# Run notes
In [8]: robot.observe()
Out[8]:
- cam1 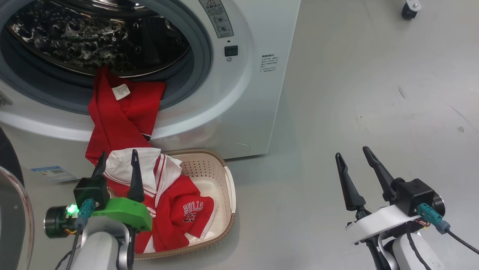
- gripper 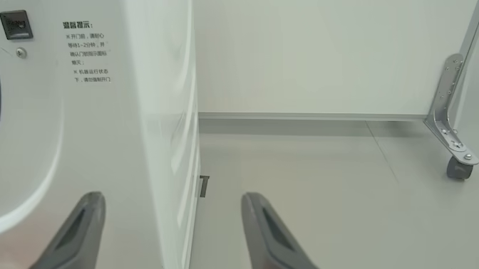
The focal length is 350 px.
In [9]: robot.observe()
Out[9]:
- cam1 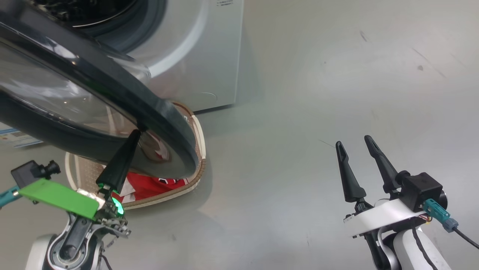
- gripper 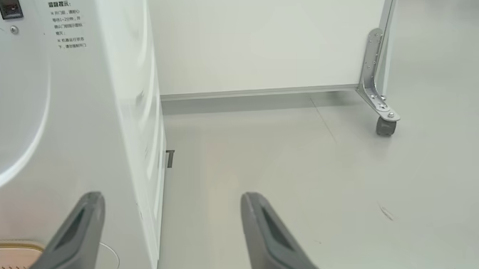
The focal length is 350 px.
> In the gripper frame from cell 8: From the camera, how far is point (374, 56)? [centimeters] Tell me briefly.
92.4 cm, roughly.
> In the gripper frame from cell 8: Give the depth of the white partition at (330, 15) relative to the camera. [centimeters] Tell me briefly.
88.2 cm from the camera.
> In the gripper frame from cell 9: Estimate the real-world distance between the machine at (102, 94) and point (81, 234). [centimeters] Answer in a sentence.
They're about 32.3 cm apart.
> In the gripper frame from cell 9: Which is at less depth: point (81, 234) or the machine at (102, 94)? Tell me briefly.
Point (81, 234).
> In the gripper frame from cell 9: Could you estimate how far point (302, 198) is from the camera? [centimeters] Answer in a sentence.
It's roughly 80.0 cm from the lens.
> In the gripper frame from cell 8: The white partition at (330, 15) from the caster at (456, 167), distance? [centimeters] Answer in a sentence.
That's roughly 43.2 cm.
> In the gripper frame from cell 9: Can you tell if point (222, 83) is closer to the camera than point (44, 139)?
nope
